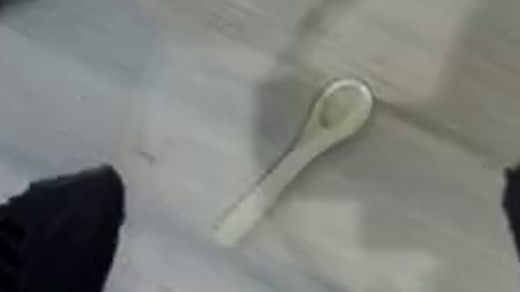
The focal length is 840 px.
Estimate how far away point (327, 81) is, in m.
0.42
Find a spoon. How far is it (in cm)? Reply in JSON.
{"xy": [339, 116], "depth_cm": 42.1}
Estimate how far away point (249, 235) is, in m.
0.44
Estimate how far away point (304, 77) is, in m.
0.42
